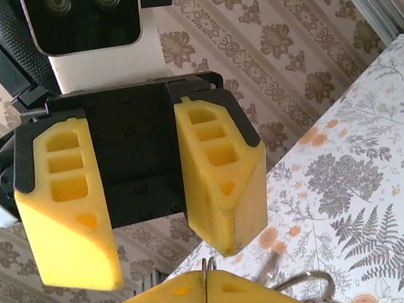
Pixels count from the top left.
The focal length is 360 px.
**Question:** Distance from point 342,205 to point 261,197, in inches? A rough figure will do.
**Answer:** Close to 17 in.

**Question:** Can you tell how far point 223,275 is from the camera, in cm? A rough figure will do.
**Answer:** Looks like 9 cm.

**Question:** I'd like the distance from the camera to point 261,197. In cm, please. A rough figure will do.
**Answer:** The camera is 12 cm from point 261,197.

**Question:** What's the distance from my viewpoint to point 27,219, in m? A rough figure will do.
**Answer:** Roughly 0.10 m.

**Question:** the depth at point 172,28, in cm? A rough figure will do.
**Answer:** I'd estimate 66 cm.

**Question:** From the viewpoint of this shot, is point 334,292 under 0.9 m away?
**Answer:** yes

